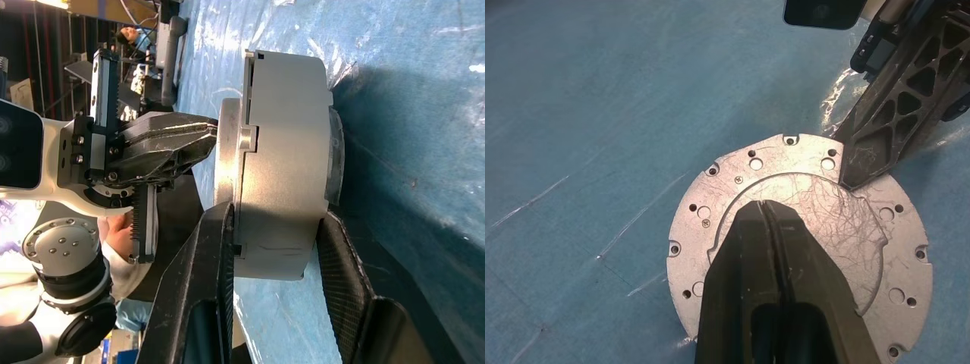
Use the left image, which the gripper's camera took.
need distance the closed motor housing at pixel <282, 162> to pixel <143, 198>
Report lengths in centimetres.
11.7 centimetres

How far apart, point to point, are pixel <357, 114> and pixel <151, 137> in centimetres?
8.9 centimetres

Between pixel <357, 114> and the closed motor housing at pixel <282, 162>, which is further from where the shot was taken?
pixel <357, 114>

Tell me: pixel <143, 198> or pixel <283, 274>, which is nearer the camera?
pixel <283, 274>

Need to know if pixel <469, 89> is further from the camera than pixel <151, 137>. Yes or no?
no

Tell me the distance from the camera to pixel <426, 125>. Report lengths in centimetres.
8.4 centimetres

